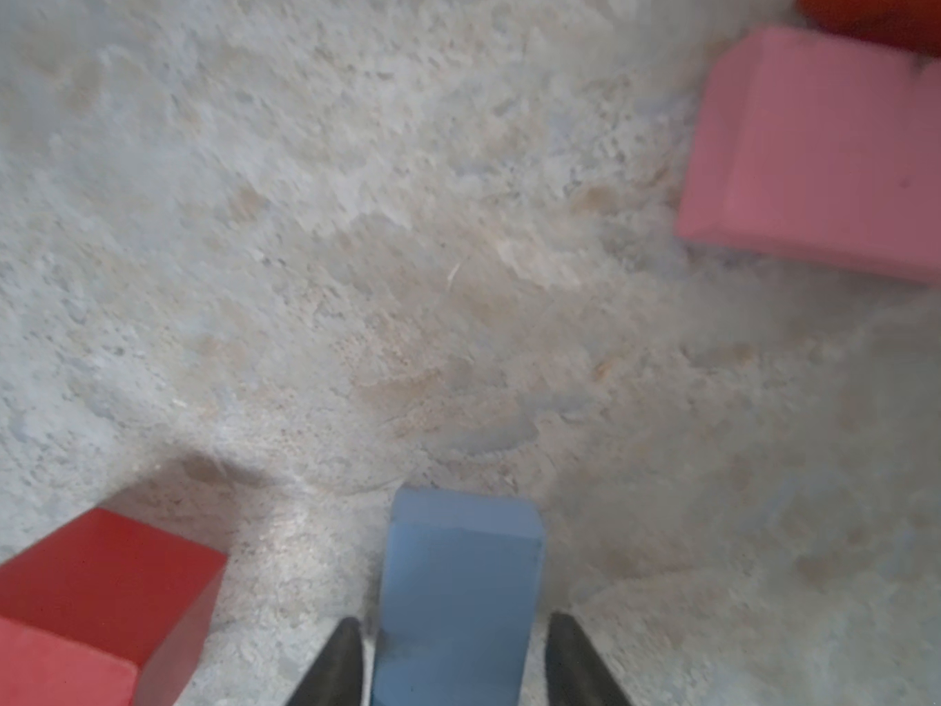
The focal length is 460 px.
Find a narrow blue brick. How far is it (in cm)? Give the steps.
Position in the image: (462, 566)
Edges: (380, 622), (528, 639)
Span in the image = sqrt((528 - 380)**2 + (639 - 622)**2) = 149 px
Real span ~ 2.7 cm
Distance from the camera = focal length * real span / span in the image = 460 * 2.7 / 149 = 8.3 cm
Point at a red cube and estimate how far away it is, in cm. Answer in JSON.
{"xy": [67, 649], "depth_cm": 7.2}
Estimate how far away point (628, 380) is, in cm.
9.8
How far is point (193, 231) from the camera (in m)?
0.09
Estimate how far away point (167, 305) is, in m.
0.09
